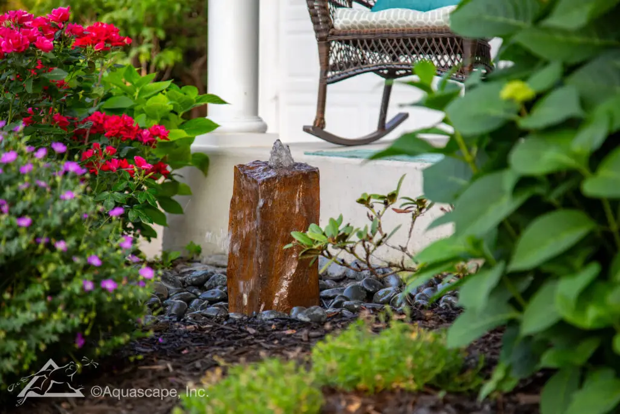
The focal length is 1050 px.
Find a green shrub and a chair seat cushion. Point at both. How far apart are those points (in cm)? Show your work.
Green shrub: at (391, 360), depth ≈ 289.3 cm
Chair seat cushion: at (392, 19), depth ≈ 481.2 cm
Offset in the image plane ≈ 128.6 cm
Depth offset = 481.2 - 289.3 = 191.9 cm
Total distance = √(offset in the image plane² + depth offset²) = √(128.6² + 191.9²) = 231.0 cm
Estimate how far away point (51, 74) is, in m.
4.134
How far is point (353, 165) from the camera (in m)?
4.655
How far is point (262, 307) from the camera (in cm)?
380.3
